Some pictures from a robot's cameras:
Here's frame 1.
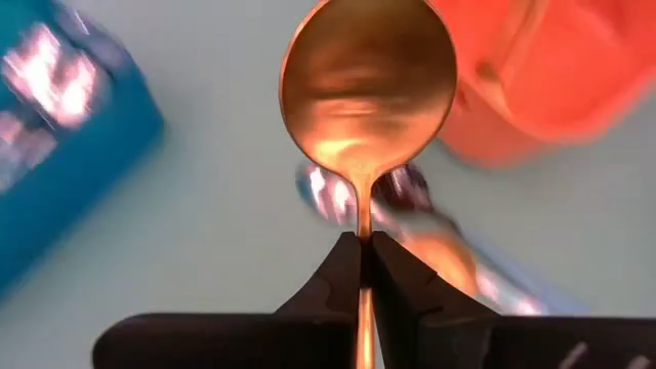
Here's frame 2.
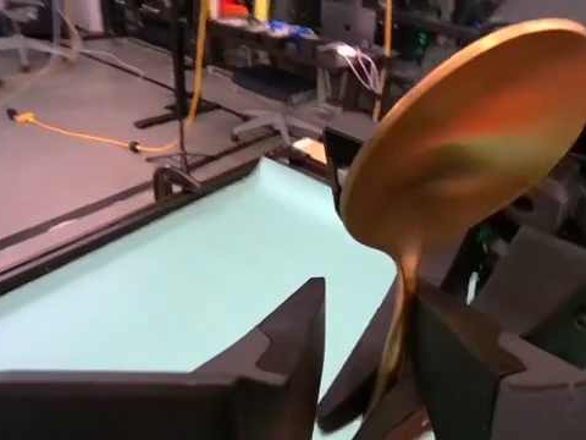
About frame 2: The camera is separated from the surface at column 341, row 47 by 216.5cm.
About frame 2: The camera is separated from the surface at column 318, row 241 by 54.5cm.
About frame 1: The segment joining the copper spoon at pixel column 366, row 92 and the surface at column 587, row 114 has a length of 21.6cm.
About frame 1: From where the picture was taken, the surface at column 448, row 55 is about 10.5cm away.
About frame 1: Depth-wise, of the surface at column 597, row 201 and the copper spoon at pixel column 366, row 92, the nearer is the copper spoon at pixel column 366, row 92.
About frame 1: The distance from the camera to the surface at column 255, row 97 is 25.1cm.
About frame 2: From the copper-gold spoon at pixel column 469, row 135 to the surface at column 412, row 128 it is 1.5cm.
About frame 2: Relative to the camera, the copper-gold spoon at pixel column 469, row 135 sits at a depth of 8.6cm.
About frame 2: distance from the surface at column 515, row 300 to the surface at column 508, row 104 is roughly 6.5cm
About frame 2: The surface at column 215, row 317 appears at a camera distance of 42.0cm.
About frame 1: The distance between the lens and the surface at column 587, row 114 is 23.5cm.
